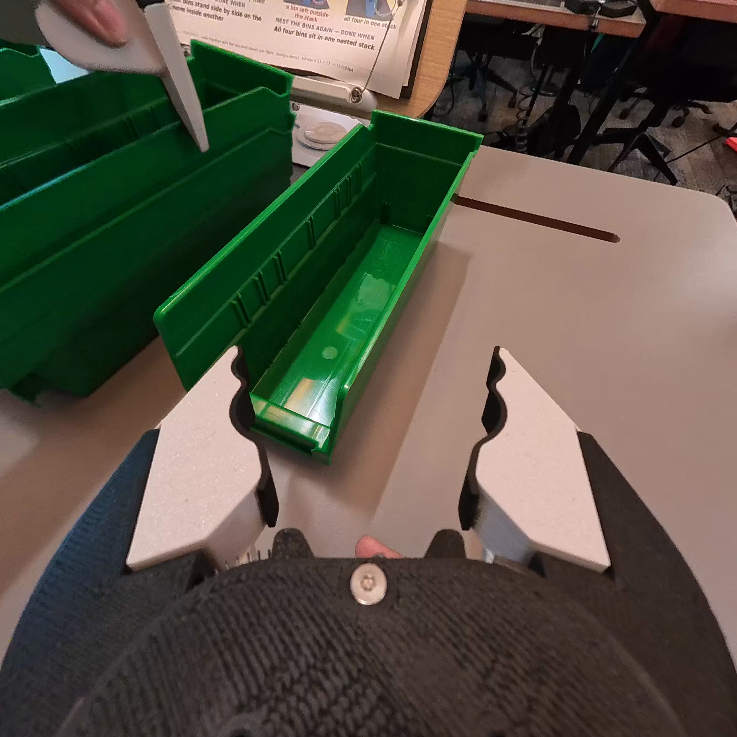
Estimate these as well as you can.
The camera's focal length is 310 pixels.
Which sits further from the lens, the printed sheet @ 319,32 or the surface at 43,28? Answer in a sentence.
The printed sheet @ 319,32 is farther.
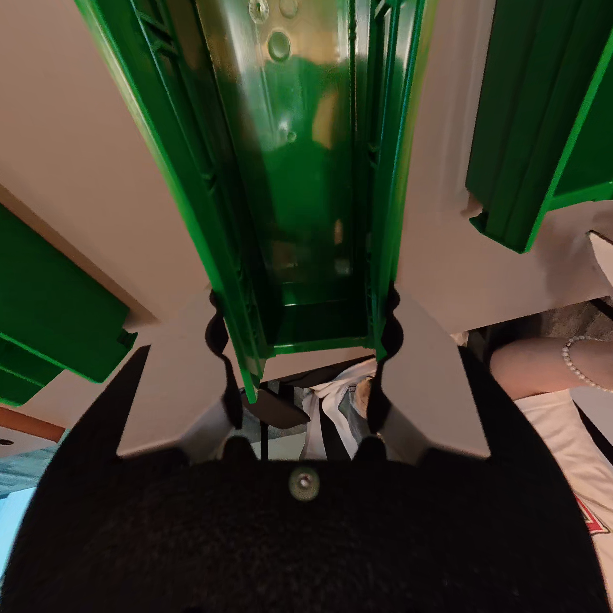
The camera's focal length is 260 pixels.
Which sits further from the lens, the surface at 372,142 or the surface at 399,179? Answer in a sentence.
The surface at 372,142 is farther.
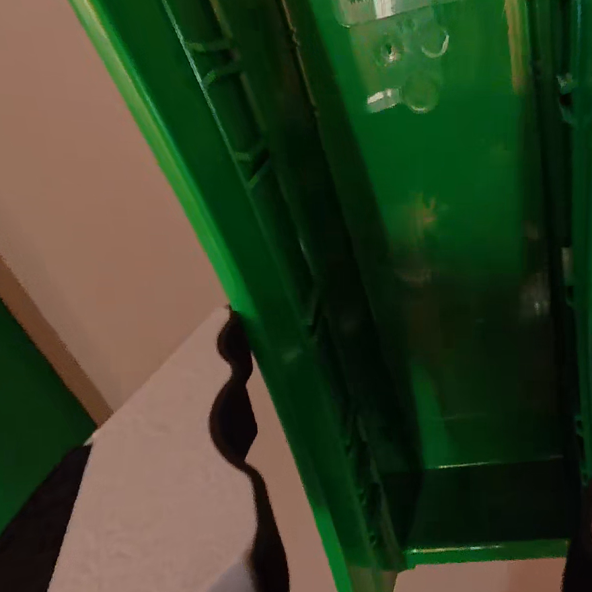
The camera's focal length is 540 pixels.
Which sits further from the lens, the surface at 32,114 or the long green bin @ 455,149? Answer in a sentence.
The surface at 32,114 is farther.
